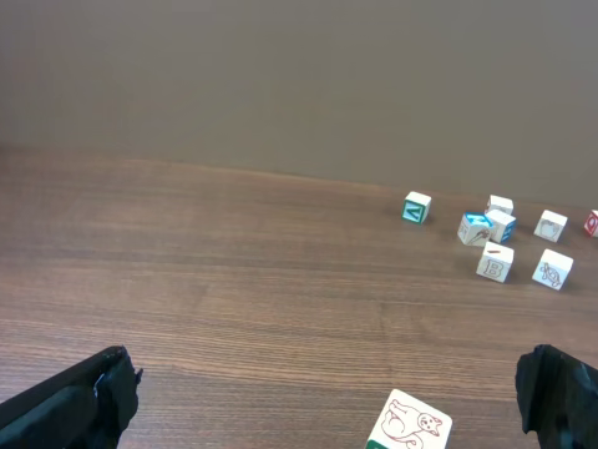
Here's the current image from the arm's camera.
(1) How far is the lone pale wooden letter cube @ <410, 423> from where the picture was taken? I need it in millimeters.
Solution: 175
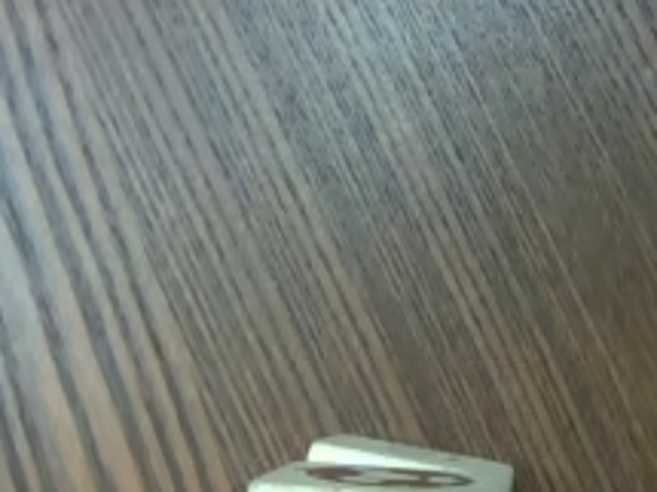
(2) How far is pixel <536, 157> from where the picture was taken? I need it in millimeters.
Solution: 174
